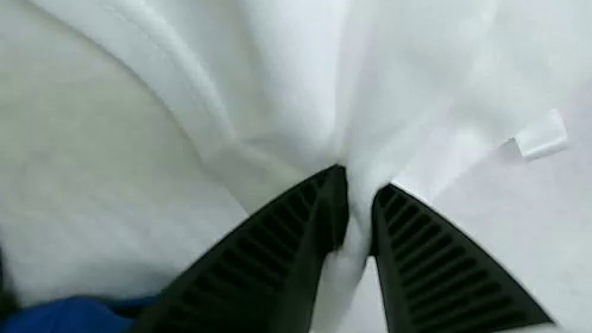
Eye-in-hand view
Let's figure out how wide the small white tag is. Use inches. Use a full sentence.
To fit around the small white tag, the fingers should spread 0.5 inches.
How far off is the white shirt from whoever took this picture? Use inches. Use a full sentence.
The photo places the white shirt at a depth of 5.6 inches.
